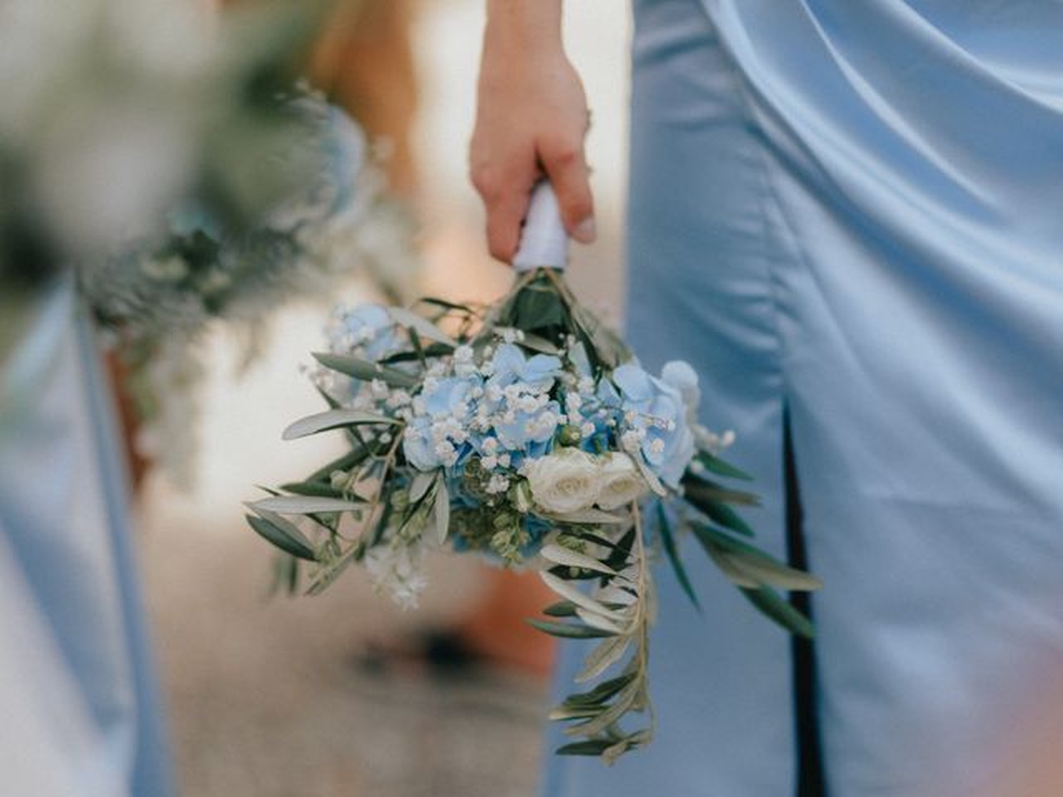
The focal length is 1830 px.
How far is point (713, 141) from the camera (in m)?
1.14
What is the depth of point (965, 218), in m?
1.05
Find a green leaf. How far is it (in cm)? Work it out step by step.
Position in the image: (751, 562)
Edges: (691, 528), (819, 588)
Span in pixels = sqrt((819 - 691)^2 + (588 - 528)^2) = 141 px
Physical span: about 8.4 cm
Distance from the camera = focal length * physical span / span in pixels = 1830 * 8.4 / 141 = 109.0 cm
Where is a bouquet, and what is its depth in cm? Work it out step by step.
Position in the image: (522, 474)
Edges: (318, 354), (806, 633)
Span in pixels = sqrt((806 - 318)^2 + (633 - 354)^2) = 562 px
Physical span: about 31.0 cm
Distance from the camera = focal length * physical span / span in pixels = 1830 * 31.0 / 562 = 100.9 cm
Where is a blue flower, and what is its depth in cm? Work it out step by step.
Position in the image: (656, 420)
Edges: (631, 364), (681, 477)
Span in pixels = sqrt((681 - 631)^2 + (477 - 364)^2) = 124 px
Physical span: about 6.8 cm
Distance from the camera = focal length * physical span / span in pixels = 1830 * 6.8 / 124 = 100.4 cm
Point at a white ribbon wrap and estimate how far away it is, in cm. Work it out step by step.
Position in the image: (542, 233)
Edges: (537, 268), (547, 180)
Span in pixels = sqrt((547 - 537)^2 + (268 - 180)^2) = 89 px
Physical span: about 5.3 cm
Distance from the camera = focal length * physical span / span in pixels = 1830 * 5.3 / 89 = 109.0 cm
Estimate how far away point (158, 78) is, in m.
1.07
